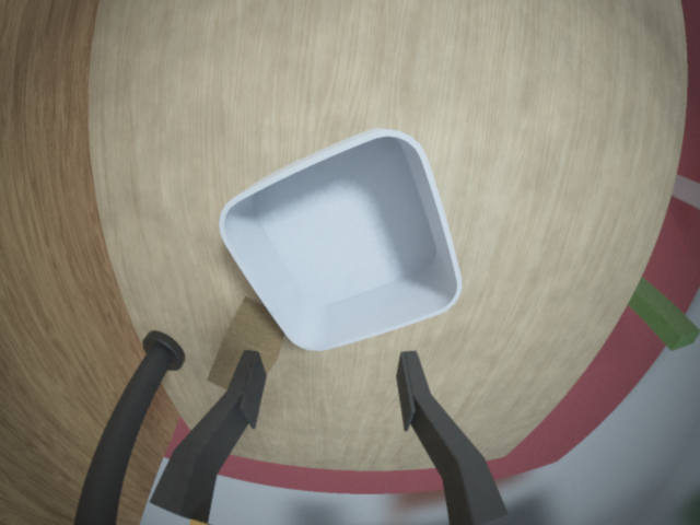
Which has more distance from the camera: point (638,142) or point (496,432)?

point (496,432)

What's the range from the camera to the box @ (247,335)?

about 0.317 m

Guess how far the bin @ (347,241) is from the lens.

about 0.325 m

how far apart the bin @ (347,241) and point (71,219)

about 0.512 m

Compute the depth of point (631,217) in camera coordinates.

about 0.296 m

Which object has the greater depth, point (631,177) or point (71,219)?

point (71,219)

